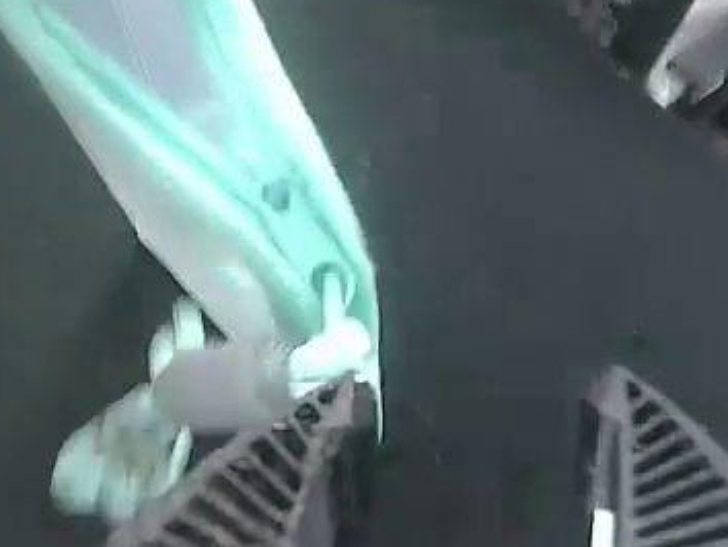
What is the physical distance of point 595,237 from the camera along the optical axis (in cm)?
41.9

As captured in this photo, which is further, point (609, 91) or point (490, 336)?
point (609, 91)

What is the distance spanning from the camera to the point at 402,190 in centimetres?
40.4

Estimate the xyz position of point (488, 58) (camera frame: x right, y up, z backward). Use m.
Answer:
(0.063, 0.109, -0.468)

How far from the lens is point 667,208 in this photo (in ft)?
1.45

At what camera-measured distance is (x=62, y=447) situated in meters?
0.30

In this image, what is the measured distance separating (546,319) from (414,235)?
66mm

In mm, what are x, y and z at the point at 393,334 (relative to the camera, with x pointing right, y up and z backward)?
(12, -24, -363)

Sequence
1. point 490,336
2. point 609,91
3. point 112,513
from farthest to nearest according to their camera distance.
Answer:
point 609,91
point 490,336
point 112,513

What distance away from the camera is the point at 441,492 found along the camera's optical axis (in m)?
0.33

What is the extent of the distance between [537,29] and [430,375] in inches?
8.97

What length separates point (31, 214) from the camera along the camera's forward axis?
34.8cm

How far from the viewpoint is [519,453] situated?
34.8 cm

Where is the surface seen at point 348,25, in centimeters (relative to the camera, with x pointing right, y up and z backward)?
(-0.7, 12.0, -45.4)

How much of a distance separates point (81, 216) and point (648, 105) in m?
0.29

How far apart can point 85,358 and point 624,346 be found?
0.21m

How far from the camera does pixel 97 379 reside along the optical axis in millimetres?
320

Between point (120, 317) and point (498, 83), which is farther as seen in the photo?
point (498, 83)

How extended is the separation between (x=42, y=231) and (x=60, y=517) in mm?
105

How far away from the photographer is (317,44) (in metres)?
0.44

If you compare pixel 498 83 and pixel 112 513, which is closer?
pixel 112 513

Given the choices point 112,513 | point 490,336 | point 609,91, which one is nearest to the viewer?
point 112,513

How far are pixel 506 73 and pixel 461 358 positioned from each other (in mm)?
172
